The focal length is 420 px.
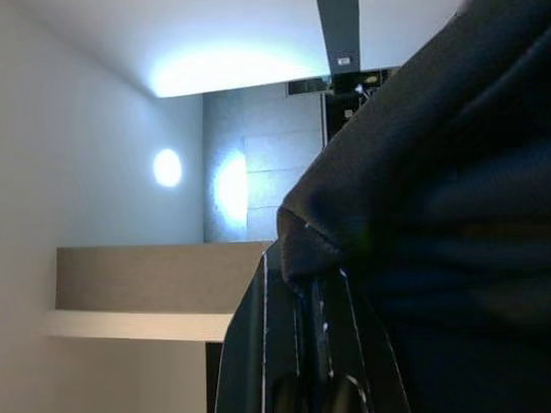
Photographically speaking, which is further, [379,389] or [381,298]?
[381,298]

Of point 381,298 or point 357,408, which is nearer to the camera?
point 357,408

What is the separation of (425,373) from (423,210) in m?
0.034

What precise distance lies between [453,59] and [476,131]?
13 mm

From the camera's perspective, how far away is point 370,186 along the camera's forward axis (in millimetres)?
73

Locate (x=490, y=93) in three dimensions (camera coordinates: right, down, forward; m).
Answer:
(0.035, -0.018, 0.067)

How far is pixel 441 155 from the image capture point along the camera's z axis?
73 mm

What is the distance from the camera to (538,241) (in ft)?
0.261

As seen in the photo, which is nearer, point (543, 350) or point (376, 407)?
point (376, 407)

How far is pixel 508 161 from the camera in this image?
7.7 cm

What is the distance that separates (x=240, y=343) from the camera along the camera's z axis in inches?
2.88

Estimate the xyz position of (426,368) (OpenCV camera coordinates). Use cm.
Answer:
(3.1, 3.3, 8.6)

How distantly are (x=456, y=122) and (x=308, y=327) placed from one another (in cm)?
4.3

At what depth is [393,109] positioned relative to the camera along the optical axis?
70 millimetres

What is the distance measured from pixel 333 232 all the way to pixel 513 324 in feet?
0.142

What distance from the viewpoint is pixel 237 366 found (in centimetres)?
7.0

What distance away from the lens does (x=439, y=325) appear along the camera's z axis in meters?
0.089

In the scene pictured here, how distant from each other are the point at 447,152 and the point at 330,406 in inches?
1.83

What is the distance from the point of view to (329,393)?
65 mm

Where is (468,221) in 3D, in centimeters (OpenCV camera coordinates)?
(3.7, 0.3, 8.1)
